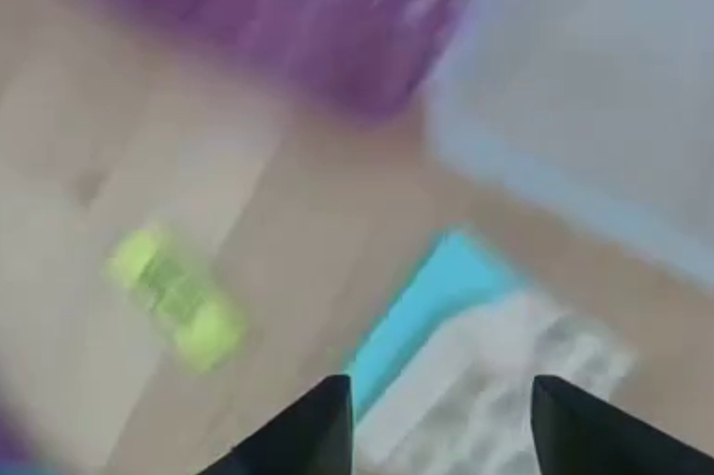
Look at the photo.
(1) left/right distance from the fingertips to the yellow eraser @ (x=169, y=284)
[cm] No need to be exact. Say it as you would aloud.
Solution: Eight centimetres left
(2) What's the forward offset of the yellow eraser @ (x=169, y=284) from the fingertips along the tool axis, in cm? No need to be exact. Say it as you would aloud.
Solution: Nine centimetres
